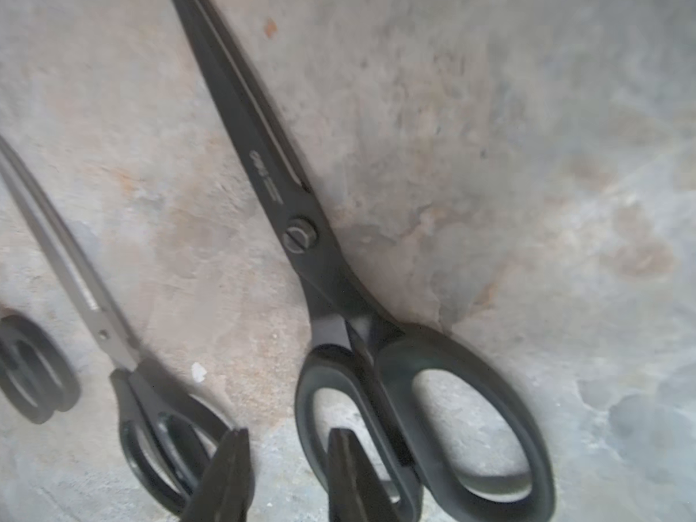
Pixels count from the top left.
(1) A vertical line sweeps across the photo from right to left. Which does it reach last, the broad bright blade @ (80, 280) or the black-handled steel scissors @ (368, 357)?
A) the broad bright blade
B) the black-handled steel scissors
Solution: A)
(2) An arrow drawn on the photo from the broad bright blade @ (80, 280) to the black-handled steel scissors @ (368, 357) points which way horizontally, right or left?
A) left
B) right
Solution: B)
